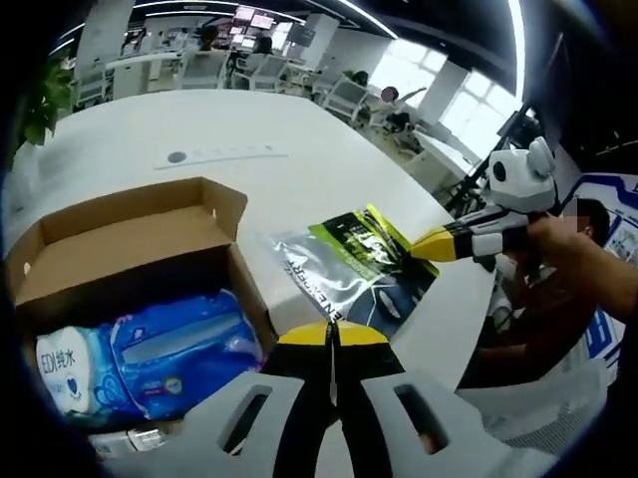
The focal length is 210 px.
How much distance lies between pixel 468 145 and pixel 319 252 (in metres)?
4.882

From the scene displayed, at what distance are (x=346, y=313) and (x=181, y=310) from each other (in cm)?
13.2

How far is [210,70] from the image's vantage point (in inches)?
51.89

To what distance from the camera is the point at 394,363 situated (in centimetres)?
6.3

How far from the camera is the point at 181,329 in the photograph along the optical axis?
0.120 meters

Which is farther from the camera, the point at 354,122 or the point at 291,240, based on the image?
the point at 354,122

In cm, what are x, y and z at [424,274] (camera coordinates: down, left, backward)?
(4.5, -10.1, -20.4)

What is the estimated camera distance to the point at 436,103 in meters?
3.658

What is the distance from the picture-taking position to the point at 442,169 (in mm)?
2418

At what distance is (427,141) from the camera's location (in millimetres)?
1823

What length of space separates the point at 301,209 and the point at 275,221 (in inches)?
2.26

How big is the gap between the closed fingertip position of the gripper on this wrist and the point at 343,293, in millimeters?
31

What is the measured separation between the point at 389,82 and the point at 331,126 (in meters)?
5.044

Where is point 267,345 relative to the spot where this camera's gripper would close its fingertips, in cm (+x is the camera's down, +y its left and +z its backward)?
(3.4, 4.2, -1.3)

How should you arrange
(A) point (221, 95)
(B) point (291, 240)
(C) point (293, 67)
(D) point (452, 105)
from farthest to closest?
1. (D) point (452, 105)
2. (C) point (293, 67)
3. (A) point (221, 95)
4. (B) point (291, 240)

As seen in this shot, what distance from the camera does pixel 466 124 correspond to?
11.297 ft

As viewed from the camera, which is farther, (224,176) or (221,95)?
(221,95)

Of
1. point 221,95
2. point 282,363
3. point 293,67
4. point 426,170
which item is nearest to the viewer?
point 282,363

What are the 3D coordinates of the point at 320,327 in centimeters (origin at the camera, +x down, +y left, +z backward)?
(4.9, 0.4, -10.0)

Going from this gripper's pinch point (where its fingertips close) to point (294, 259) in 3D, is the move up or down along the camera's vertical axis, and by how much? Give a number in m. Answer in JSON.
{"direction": "up", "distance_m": 0.029}

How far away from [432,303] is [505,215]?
0.208 meters

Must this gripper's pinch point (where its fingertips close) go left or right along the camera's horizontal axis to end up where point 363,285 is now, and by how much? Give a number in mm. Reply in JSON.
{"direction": "right", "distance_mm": 31}

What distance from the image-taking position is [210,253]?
14.7 cm

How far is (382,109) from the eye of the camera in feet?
9.486

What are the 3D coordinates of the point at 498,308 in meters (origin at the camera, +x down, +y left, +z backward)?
(0.355, -0.790, -0.690)

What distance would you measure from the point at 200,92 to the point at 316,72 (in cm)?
318.1

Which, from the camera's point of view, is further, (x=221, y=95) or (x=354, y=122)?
(x=354, y=122)
